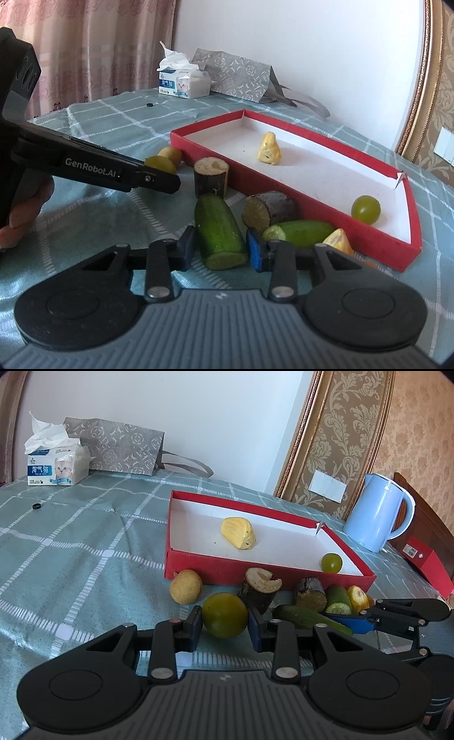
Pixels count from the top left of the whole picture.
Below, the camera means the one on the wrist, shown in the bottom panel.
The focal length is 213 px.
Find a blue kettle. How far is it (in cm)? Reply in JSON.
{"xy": [377, 512], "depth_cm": 51.5}
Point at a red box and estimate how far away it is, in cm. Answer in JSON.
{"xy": [215, 569], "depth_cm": 19.8}
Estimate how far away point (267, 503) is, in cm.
58.0
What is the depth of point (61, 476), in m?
0.310
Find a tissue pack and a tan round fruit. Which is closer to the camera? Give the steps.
Tissue pack: at (56, 461), depth ≈ 28.7 cm
Tan round fruit: at (186, 586), depth ≈ 17.1 cm
Comparison: 17.1 < 28.7
Closer to the camera: tan round fruit
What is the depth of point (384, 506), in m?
0.499
